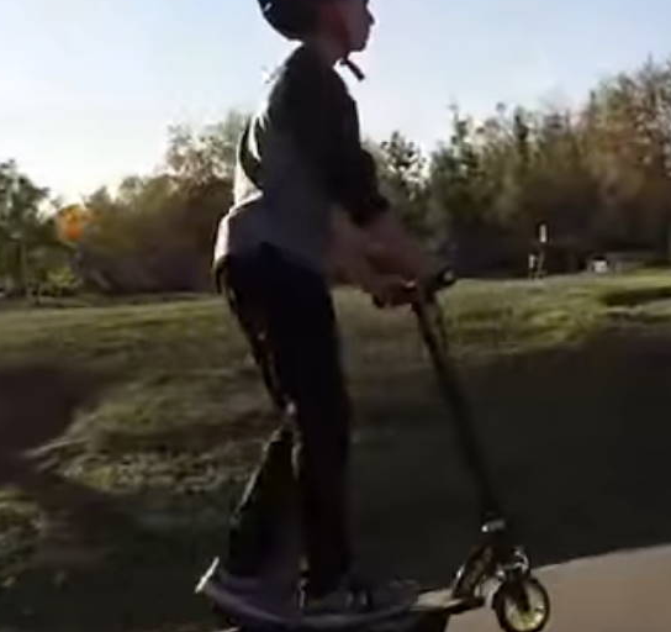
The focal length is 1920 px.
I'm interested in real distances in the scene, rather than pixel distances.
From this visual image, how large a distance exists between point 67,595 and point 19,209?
1344cm

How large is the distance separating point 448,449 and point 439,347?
116 inches

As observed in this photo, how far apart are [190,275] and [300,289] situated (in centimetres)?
1457

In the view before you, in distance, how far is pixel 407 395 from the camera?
9.04m

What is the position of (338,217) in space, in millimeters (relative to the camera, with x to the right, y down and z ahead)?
(8, -245, 4805)

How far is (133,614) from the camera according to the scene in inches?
228

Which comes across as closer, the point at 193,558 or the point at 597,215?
the point at 193,558

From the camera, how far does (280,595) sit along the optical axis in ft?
15.6

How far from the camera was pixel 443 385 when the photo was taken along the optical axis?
5216 mm

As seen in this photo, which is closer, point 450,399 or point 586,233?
point 450,399

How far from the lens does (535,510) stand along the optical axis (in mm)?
7088

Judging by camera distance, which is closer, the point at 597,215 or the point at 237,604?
the point at 237,604

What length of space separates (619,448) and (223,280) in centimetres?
374

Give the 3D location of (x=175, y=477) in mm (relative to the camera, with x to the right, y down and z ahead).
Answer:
(-617, 621, 7427)

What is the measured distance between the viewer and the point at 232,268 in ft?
15.6

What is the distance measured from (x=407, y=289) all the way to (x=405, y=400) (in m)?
4.01

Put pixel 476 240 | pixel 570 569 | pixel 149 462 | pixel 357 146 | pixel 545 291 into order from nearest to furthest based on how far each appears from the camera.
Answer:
pixel 357 146 → pixel 570 569 → pixel 149 462 → pixel 545 291 → pixel 476 240

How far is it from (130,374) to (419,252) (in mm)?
4906

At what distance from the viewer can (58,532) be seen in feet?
21.8

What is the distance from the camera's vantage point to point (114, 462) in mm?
7690

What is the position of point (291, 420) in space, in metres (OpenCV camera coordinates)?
(-0.11, 0.25, 4.70)

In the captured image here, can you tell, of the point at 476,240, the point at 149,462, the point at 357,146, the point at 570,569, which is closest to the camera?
the point at 357,146

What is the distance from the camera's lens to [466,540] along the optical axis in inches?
262
